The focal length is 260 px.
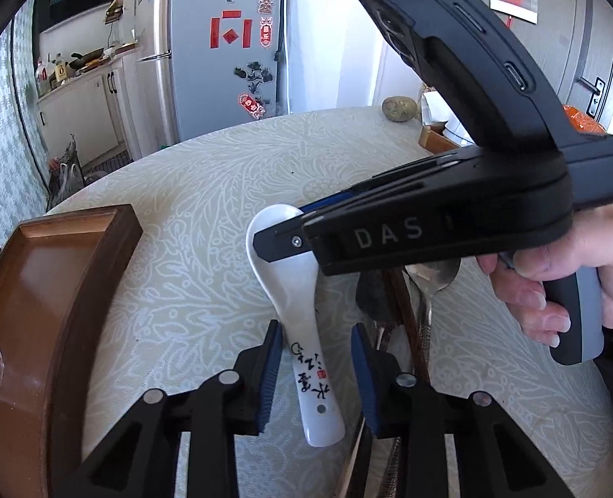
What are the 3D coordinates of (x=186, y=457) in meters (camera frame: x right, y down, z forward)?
(-0.056, 0.093, 0.080)

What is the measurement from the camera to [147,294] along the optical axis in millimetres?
138

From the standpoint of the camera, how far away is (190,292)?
0.14 meters

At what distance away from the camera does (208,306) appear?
0.14 metres

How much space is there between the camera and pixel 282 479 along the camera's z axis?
0.259ft

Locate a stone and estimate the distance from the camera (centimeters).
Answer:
[399,109], 34.6 centimeters

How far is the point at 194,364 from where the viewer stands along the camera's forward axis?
0.11 m

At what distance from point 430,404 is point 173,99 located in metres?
0.81

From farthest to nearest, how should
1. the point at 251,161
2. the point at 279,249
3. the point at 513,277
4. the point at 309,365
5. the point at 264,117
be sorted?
the point at 264,117
the point at 251,161
the point at 279,249
the point at 309,365
the point at 513,277

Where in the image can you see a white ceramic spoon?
(306,322)

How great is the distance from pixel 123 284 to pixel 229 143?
0.661ft

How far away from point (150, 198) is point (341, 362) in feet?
0.68

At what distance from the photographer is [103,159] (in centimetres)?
142.8

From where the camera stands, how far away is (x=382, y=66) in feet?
2.28

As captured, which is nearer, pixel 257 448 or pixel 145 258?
pixel 257 448

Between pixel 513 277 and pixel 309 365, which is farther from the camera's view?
pixel 309 365

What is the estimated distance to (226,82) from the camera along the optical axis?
0.65 metres

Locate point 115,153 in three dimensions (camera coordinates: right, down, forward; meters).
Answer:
(-1.448, -0.742, 1.484)

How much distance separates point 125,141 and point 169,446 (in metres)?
2.03

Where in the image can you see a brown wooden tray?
(43,305)
